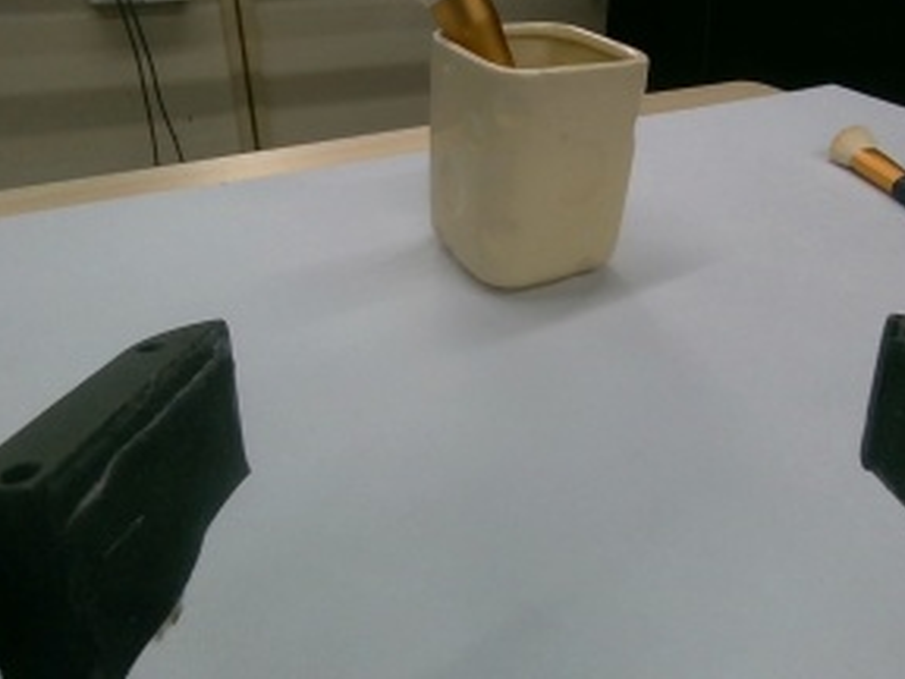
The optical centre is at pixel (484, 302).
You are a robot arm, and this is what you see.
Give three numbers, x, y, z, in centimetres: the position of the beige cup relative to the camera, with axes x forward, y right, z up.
(28.3, 2.0, 7.4)
